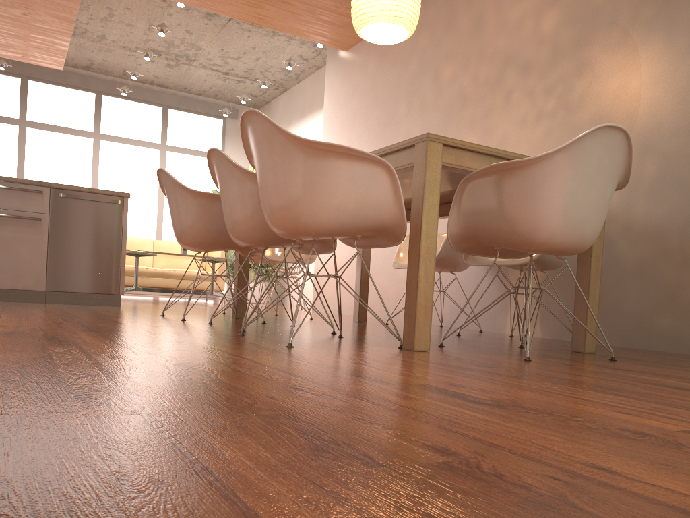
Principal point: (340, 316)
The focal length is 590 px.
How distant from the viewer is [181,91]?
982 cm

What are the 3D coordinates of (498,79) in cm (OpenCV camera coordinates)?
(115, -172, 432)

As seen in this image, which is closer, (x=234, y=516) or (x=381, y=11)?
(x=234, y=516)

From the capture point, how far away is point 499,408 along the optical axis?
1.11 metres

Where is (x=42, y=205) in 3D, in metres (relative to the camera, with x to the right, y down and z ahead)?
(-2.20, -0.82, 4.40)

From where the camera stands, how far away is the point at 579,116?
12.1ft

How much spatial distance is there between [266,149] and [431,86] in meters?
3.27

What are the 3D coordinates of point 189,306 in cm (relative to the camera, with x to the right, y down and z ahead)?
(-146, -10, 575)

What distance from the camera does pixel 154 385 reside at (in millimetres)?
1126

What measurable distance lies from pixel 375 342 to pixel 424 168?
76 cm

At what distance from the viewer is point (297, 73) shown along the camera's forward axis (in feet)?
28.6

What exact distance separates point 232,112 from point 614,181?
8.16m

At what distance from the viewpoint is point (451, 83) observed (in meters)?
4.78

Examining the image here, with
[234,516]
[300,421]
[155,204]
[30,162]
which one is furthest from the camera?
[155,204]

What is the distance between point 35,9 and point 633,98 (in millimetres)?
5129

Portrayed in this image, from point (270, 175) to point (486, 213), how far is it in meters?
0.85

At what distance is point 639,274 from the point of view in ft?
10.8

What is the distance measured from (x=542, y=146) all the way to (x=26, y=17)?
4894mm

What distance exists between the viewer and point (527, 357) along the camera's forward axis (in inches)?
84.2

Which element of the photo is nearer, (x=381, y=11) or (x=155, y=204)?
(x=381, y=11)

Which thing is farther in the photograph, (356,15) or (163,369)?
(356,15)

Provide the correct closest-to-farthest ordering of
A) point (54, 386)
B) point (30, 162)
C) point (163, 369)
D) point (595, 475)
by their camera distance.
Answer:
point (595, 475) < point (54, 386) < point (163, 369) < point (30, 162)

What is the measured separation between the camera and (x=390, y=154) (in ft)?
7.97
